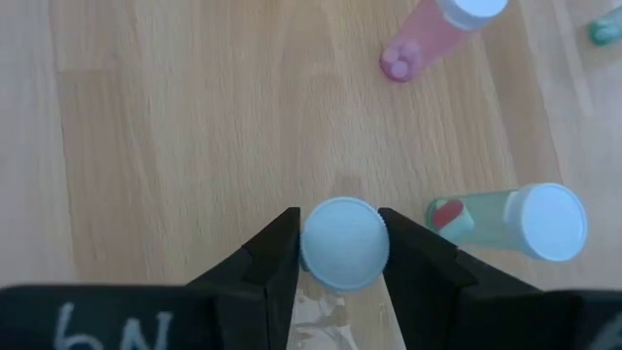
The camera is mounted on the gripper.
**Question:** If a sheet slid horizontally across the camera's lens and covered the white cap at [344, 238] before the pink bottle at [439, 23], which side did it come in from, left or right?
**Answer:** left

**Question:** If the robot exchanged the positions of the white cap at [344, 238] and the small green bottle at [605, 27], would the white cap at [344, 238] appear on the left or right of the small green bottle at [605, 27]?
**Answer:** right

**Question:** If detections are sorted by top-left-origin y in descending order, which comes first, the small green bottle at [605, 27] or the white cap at [344, 238]?
**Answer:** the white cap

**Question:** If a robot sorting these two by position mixed up its rule and ordered them left-to-right instead of right-to-left, which comes first, the pink bottle at [439, 23] or the small green bottle at [605, 27]?
**Answer:** the pink bottle

